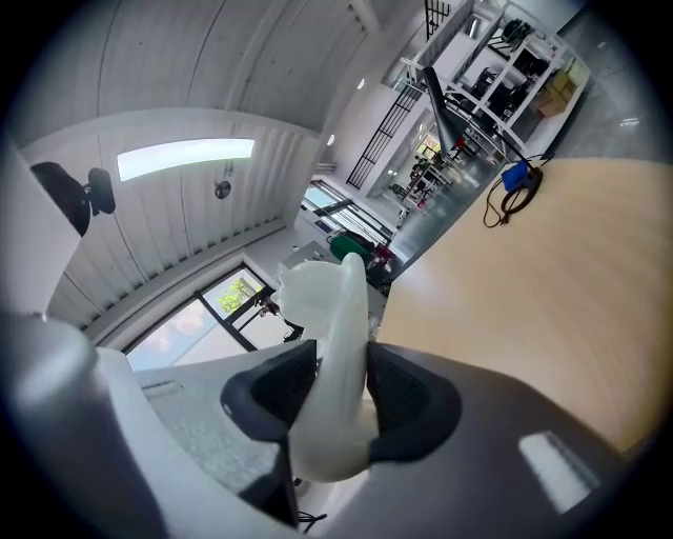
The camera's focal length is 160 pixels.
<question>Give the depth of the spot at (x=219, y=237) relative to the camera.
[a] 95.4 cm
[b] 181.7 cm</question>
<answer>b</answer>
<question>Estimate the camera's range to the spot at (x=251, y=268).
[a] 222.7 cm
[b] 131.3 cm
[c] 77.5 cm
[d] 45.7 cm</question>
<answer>a</answer>
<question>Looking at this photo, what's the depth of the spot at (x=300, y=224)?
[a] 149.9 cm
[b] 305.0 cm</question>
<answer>b</answer>
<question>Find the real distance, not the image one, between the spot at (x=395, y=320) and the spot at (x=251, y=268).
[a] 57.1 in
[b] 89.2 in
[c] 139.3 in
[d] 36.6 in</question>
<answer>b</answer>
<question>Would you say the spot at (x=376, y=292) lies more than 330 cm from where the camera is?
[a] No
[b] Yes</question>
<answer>a</answer>
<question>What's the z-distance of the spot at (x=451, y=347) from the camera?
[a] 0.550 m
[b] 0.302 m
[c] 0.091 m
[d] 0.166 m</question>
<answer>b</answer>
